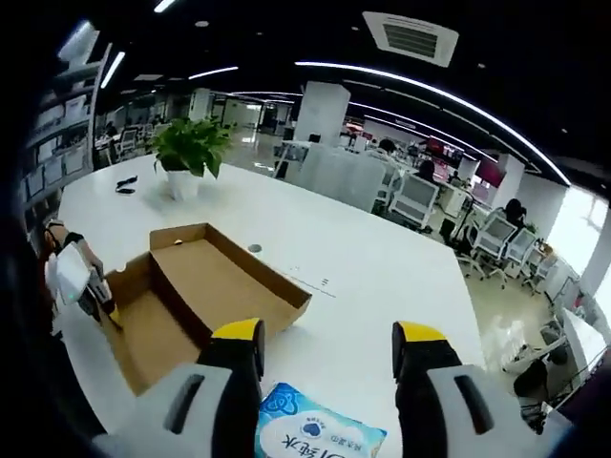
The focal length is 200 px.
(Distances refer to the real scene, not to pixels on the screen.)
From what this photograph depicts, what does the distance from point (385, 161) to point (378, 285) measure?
2.121m

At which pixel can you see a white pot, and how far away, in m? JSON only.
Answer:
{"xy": [182, 185], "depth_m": 0.633}

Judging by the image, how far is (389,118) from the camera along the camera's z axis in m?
4.597

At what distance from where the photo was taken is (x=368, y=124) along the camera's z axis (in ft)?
15.696

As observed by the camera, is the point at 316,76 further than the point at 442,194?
No

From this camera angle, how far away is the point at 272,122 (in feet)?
16.779

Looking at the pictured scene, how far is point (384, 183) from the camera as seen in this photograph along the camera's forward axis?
2.402 metres

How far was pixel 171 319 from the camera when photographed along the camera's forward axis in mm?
278

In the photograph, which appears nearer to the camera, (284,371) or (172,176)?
(284,371)

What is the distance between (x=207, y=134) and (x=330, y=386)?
0.833 m

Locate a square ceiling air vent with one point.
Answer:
(411,38)

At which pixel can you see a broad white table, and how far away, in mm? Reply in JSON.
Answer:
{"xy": [353, 277], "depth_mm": 529}

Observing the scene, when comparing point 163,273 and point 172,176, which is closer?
point 163,273

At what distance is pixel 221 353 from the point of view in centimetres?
7.1

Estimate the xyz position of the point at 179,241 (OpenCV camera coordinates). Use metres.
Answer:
(-0.295, 0.018, 0.351)

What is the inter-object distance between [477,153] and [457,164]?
299.9cm

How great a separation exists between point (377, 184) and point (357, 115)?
15.989 feet

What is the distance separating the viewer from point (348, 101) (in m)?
4.687

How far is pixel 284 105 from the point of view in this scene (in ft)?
16.021

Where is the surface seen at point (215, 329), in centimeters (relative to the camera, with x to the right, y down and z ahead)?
(-14.0, 12.9, 22.0)
